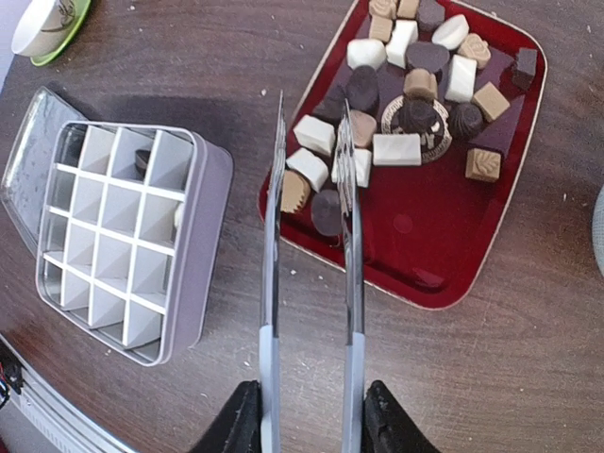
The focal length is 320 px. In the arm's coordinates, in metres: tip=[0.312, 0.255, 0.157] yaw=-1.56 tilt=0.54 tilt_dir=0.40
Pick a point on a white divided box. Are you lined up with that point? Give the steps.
White divided box: pixel (109, 236)
Where the gripper would land: (353, 310)
Offset right in the image ≈ -0.187 m
Offset up in the image ≈ 0.058 m
Image right, in the arm's axes = (cos(yaw), sin(yaw)) = (cos(-1.56), sin(-1.56)) = (0.011, -1.000)
Image up, in the arm's axes = (-sin(yaw), cos(yaw)) = (1.000, 0.011)
Move = offset right * image right + offset up * image up = -0.187 * (0.011, -1.000) + 0.058 * (1.000, 0.011) = (0.056, 0.188) m
Target = tip + move = (0.312, 0.255) + (0.056, 0.188) = (0.368, 0.443) m
Distance to move = sqrt(0.056^2 + 0.188^2) = 0.196 m
Lined up (within 0.02 m)? 0.196 >= 0.02, so no
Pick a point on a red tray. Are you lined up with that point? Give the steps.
Red tray: pixel (430, 219)
Where the gripper would land: (353, 310)
Offset right in the image ≈ 0.059 m
Offset up in the image ≈ 0.066 m
Image right, in the arm's axes = (cos(yaw), sin(yaw)) = (cos(-1.56), sin(-1.56)) = (0.011, -1.000)
Image up, in the arm's axes = (-sin(yaw), cos(yaw)) = (1.000, 0.011)
Move = offset right * image right + offset up * image up = 0.059 * (0.011, -1.000) + 0.066 * (1.000, 0.011) = (0.067, -0.058) m
Target = tip + move = (0.312, 0.255) + (0.067, -0.058) = (0.379, 0.197) m
Distance to move = sqrt(0.067^2 + (-0.058)^2) = 0.089 m
Lined up (within 0.02 m)? 0.089 >= 0.02, so no
